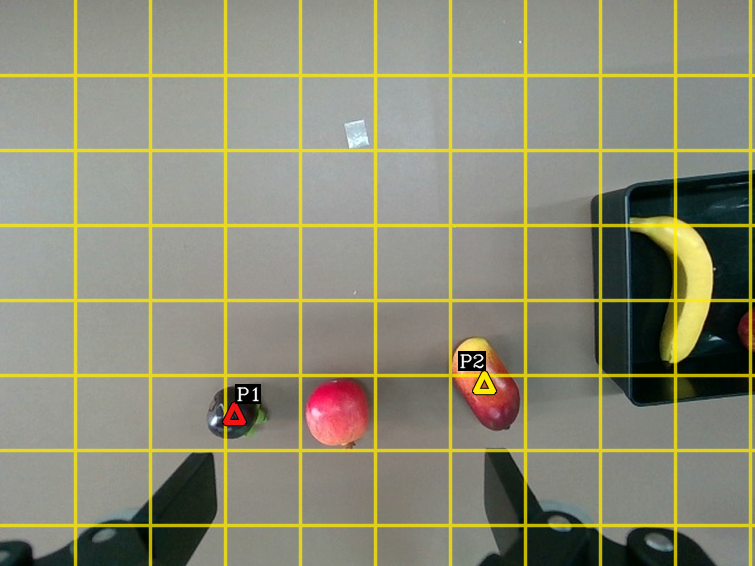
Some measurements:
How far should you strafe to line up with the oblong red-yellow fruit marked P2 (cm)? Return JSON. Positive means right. {"right_cm": 13}
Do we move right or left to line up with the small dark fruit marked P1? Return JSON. {"answer": "left"}
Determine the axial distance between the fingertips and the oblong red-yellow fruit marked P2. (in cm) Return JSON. {"answer_cm": 37}
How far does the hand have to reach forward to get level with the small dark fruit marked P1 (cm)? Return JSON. {"answer_cm": 37}
